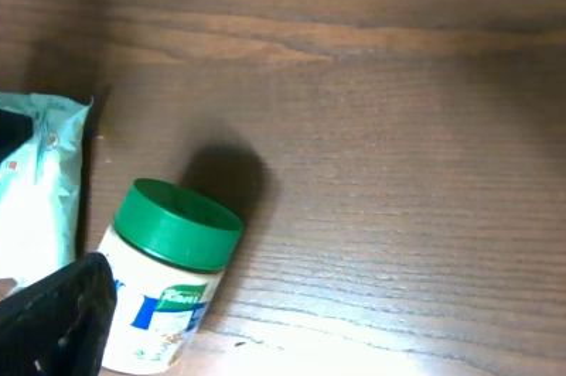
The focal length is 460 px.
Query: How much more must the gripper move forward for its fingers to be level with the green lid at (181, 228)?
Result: 112 millimeters.
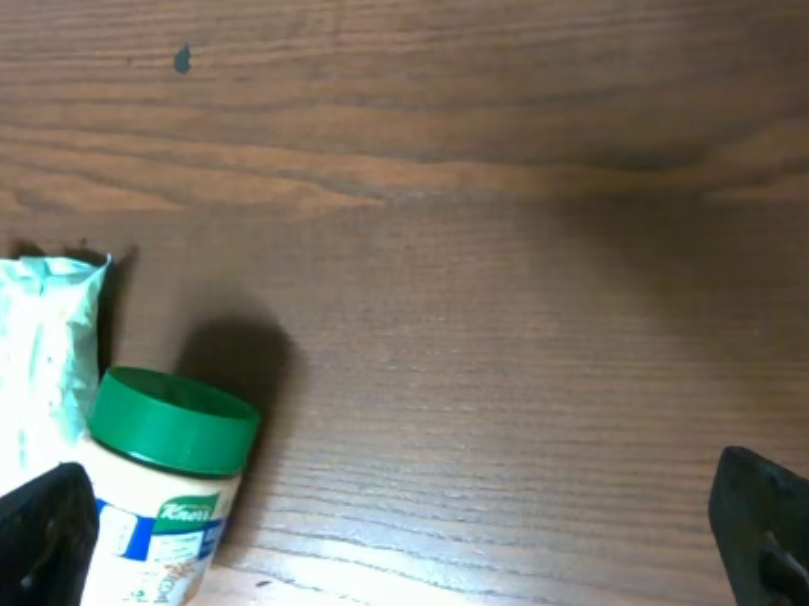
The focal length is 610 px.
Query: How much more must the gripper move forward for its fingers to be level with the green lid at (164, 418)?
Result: 112 millimeters.
